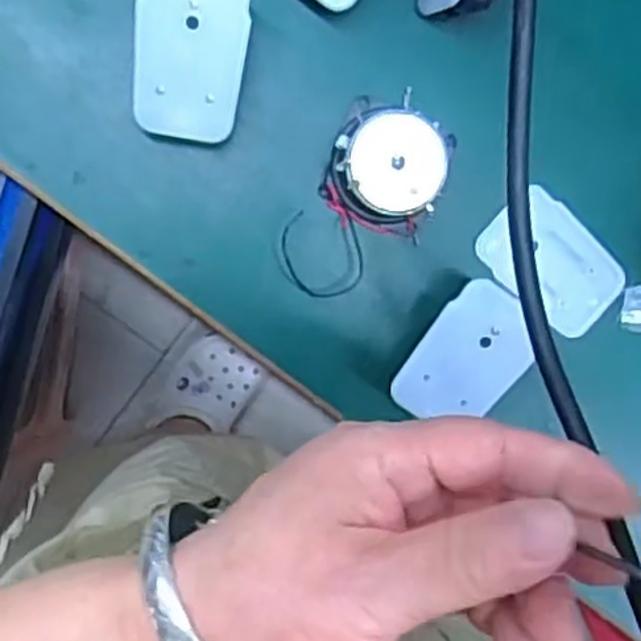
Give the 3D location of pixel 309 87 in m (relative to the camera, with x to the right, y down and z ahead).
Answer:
(-0.005, -0.106, 0.406)

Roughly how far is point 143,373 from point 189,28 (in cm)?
81.7

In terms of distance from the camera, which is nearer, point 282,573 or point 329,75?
point 282,573

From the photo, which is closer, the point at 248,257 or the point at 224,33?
the point at 224,33

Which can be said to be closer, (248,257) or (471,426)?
(471,426)

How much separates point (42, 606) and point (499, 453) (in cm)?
12.7

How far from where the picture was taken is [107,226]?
402 mm

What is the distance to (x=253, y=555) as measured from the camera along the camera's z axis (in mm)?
218

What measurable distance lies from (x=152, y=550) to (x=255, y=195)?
21.2 cm

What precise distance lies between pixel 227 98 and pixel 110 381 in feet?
2.690

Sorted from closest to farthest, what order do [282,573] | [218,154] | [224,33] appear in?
[282,573], [224,33], [218,154]

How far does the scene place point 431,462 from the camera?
227 millimetres

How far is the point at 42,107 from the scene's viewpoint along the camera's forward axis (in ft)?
1.287

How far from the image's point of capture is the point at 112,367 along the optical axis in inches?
44.79

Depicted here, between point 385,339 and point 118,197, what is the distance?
0.462ft

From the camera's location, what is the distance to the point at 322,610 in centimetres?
20.9

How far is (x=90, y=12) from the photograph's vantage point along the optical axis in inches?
15.25

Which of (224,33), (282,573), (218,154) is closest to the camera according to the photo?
(282,573)

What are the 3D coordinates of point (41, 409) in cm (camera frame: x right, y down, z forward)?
(-31.2, 10.0, 98.3)

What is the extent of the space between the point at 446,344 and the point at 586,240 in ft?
0.299

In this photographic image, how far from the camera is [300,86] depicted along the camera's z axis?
0.405 meters

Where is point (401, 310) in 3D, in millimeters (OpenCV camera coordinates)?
(39, -5, 421)

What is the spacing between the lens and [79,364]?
1.138 meters
